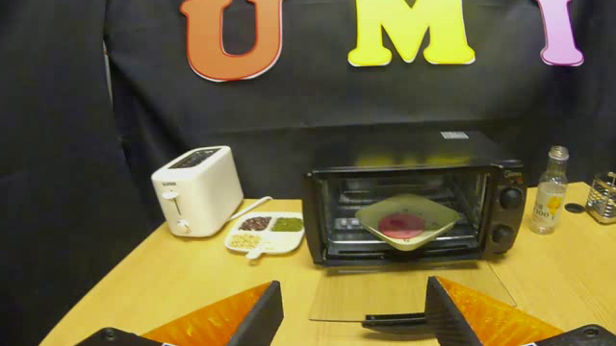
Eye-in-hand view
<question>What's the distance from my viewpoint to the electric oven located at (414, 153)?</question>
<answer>41.8 cm.</answer>
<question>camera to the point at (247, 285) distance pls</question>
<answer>42.8 cm.</answer>
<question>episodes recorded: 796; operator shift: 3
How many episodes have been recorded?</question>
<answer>796 episodes have been recorded.</answer>
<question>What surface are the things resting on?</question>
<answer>They are on a light wooden tabletop in front of a black cloth backdrop.</answer>
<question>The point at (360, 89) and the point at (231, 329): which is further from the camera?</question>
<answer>The point at (360, 89).</answer>
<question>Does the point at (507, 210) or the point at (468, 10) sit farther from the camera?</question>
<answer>The point at (468, 10).</answer>
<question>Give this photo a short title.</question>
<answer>Open toaster oven on a wooden table</answer>
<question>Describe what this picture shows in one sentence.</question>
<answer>A black toaster oven stands open with a green dish inside, between a white toaster and a divided food tray on one side and a clear bottle on the other, with a gripper's orange-lined jaws in front.</answer>
